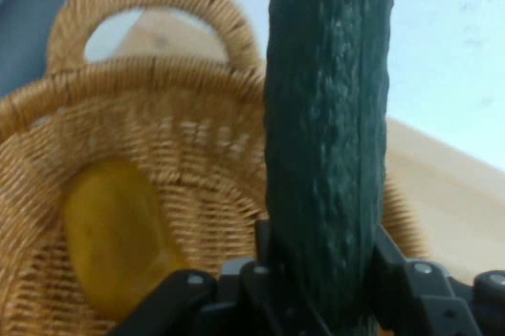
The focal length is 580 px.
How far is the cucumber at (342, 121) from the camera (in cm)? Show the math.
True size ≈ 3.0 cm
Edge pixels: (265, 117), (385, 124)
Size in the image = √((385 - 265)² + (124 - 117)²) = 120 px
Distance = focal length · true size / size in the image = 580 · 3.0 / 120 = 14.5 cm
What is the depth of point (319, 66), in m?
0.138
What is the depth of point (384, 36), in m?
0.141
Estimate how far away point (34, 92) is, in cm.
29.1
